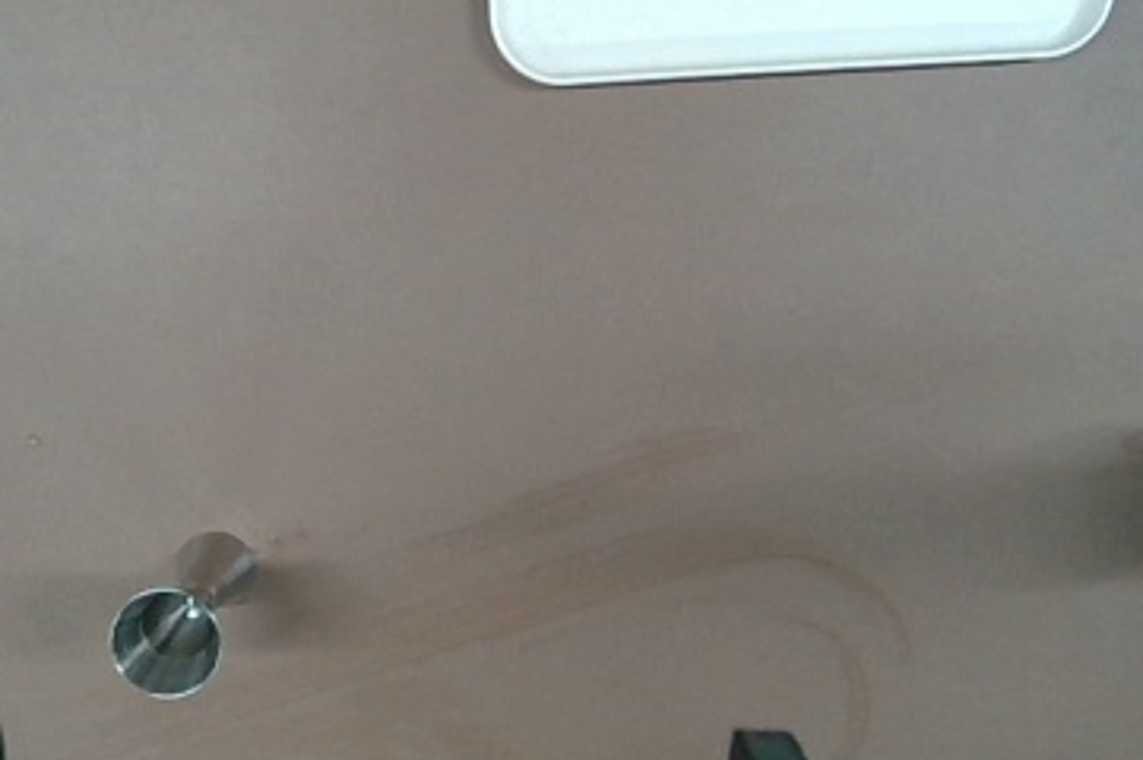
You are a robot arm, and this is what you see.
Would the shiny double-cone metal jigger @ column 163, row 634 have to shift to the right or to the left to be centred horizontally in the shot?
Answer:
right
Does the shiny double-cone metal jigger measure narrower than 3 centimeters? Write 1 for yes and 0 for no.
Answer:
0
